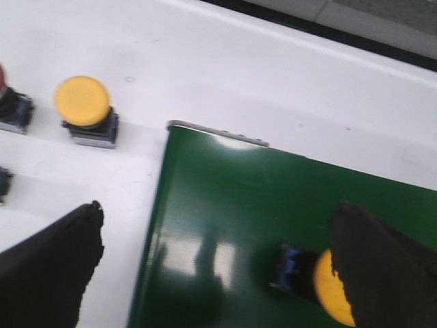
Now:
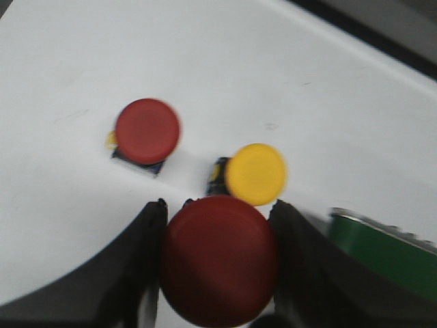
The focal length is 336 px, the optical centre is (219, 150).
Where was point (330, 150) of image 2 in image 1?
[187, 93]
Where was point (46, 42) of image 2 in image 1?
out of view
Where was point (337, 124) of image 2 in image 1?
[192, 71]
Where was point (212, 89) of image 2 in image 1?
[72, 56]
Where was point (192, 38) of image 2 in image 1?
[51, 17]
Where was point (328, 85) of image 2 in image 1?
[180, 40]
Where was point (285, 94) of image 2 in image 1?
[141, 52]
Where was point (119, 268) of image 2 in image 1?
on the gripper
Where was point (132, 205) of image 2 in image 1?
[7, 158]
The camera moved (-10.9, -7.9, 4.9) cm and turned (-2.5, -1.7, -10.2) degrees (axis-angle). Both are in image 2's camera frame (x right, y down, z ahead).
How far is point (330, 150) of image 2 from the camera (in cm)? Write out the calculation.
In image 1: (187, 93)
Lens distortion: small
Without the rotation = (187, 93) rotated by (2.5, 1.7, 10.2) degrees = (209, 74)
Shift in x = 209 - 330 = -121 px
Pixels from centre = 209 - 219 = -10 px
Depth = (focal length * move right - pixels from centre * move ahead) / shift = (336 * (-10.9) - (-10) * 4.9) / (-121) = (-3662.4 - (-49)) / (-121) = -3613.4 / (-121) = 29.9 cm
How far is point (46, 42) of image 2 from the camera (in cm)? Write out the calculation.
In image 1: out of view, so can't triangulate
Depth ~ 26.3 cm
